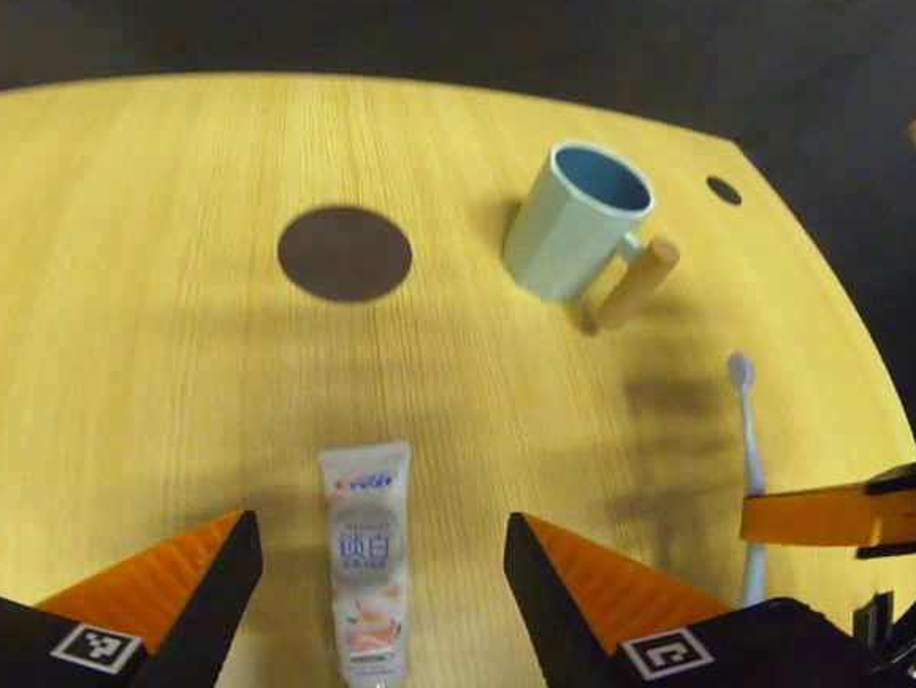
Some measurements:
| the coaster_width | 8.7 centimetres. |
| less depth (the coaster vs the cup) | The cup. |
